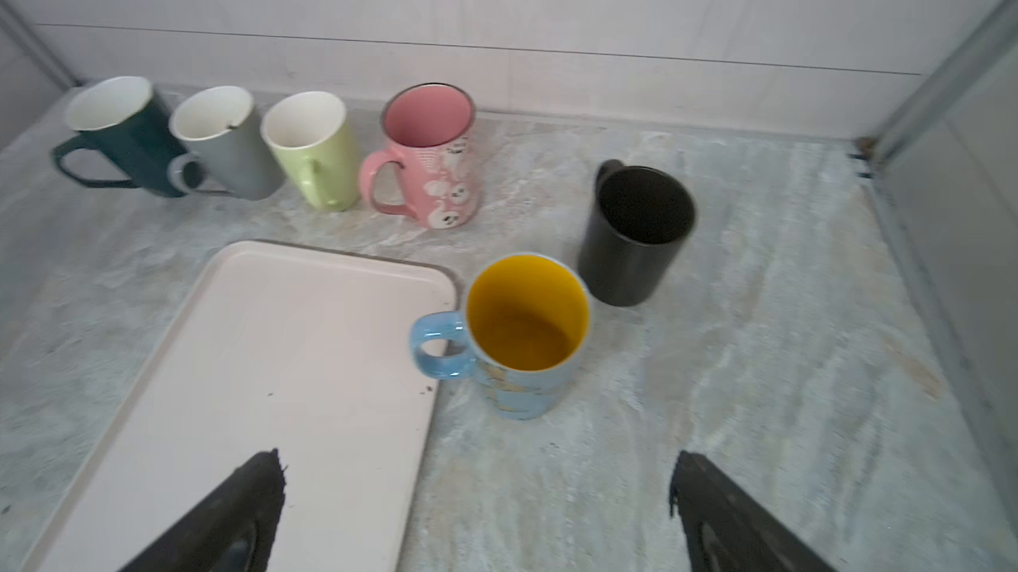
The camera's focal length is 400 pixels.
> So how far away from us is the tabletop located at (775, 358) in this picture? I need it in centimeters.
The tabletop located at (775, 358) sits about 35.2 centimeters away.
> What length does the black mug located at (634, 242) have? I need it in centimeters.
Best guess, 12.3 centimeters.
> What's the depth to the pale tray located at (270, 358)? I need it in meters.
That's 0.373 meters.
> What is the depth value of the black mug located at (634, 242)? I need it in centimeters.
About 30.7 centimeters.
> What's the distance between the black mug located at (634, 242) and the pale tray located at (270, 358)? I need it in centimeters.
Close to 33.6 centimeters.
